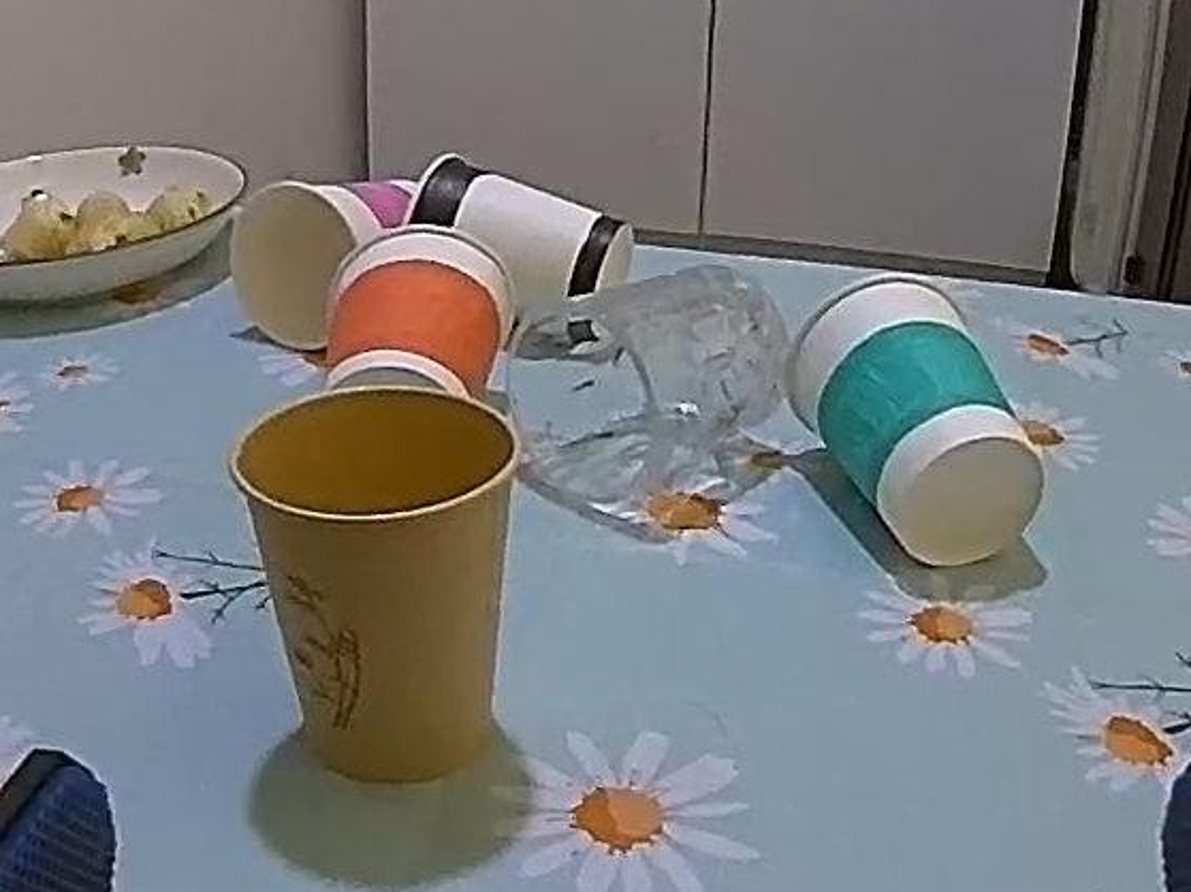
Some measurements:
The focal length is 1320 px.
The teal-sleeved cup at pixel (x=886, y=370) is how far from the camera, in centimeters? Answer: I'd say 44.3 centimeters.
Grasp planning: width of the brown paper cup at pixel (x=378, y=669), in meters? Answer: It measures about 0.055 meters.
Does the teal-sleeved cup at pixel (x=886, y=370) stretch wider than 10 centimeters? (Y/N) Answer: N
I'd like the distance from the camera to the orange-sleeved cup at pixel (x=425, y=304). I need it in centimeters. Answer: About 47.5 centimeters.
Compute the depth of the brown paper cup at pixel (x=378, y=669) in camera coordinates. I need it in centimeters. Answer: Around 31.2 centimeters.
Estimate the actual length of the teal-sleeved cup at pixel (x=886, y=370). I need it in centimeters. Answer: Maybe 10.7 centimeters.
